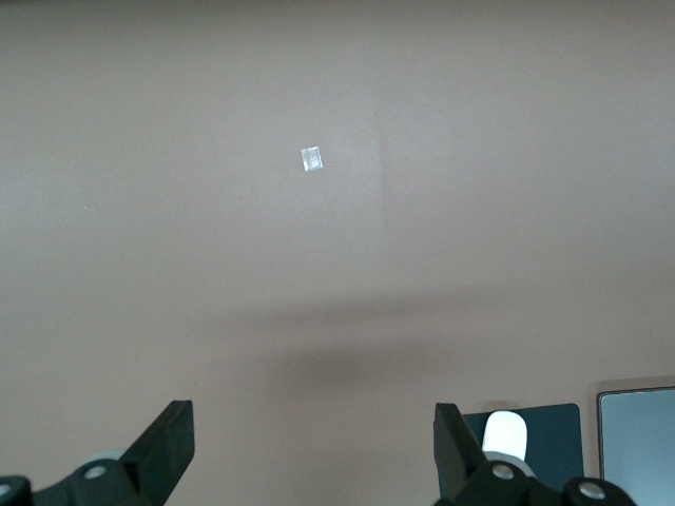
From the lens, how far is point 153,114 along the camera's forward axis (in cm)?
55.0

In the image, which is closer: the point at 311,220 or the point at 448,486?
the point at 448,486

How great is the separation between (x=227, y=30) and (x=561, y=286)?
1.852ft

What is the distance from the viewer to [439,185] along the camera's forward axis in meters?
0.547

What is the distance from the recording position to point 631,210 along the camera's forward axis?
1.775ft

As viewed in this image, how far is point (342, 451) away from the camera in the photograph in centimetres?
58.7

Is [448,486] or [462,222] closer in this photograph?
[448,486]

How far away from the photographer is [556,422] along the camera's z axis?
0.569m

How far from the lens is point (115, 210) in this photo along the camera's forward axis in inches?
22.26

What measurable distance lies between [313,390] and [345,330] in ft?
0.323

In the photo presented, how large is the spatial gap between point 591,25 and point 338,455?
2.204ft

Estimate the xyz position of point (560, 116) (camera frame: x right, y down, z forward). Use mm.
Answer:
(289, -185, 532)

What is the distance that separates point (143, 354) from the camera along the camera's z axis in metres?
0.583

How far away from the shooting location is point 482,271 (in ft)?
1.823

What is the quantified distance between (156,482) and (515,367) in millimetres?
543

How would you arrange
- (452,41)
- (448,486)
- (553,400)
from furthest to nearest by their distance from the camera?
(553,400), (452,41), (448,486)

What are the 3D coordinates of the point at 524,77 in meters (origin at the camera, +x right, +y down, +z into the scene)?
(0.240, -0.235, 0.529)

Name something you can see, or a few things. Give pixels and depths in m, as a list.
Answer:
- mouse (504, 430): 0.558 m
